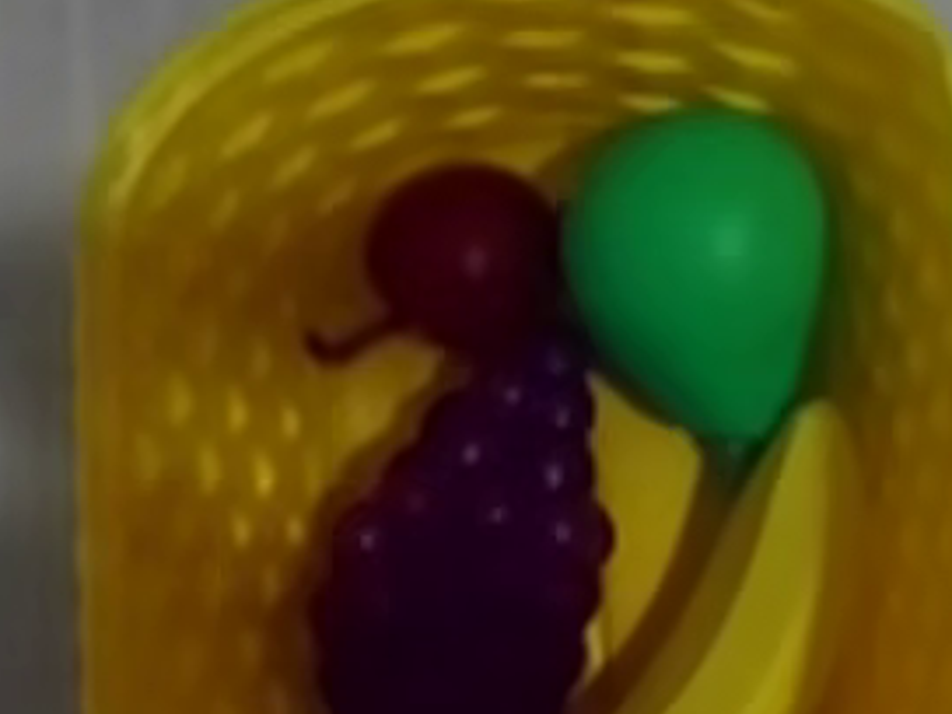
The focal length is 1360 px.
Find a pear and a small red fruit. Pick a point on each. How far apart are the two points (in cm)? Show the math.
Pear: at (701, 264), depth ≈ 29.7 cm
Small red fruit: at (460, 257), depth ≈ 31.4 cm
Offset in the image plane ≈ 5.6 cm
Depth offset = 31.4 - 29.7 = 1.7 cm
Distance = √(offset in the image plane² + depth offset²) = √(5.6² + 1.7²) = 5.9 cm
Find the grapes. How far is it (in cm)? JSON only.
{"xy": [467, 596], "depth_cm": 31.6}
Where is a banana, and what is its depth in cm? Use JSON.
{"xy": [684, 701], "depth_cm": 31.1}
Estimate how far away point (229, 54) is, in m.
0.263
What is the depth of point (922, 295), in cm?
27.8
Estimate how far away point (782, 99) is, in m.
0.293
